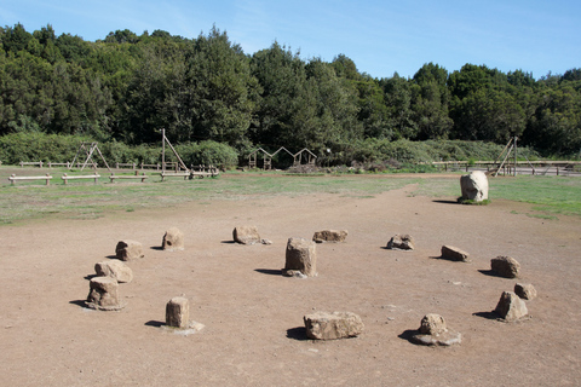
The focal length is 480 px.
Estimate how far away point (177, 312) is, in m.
5.699
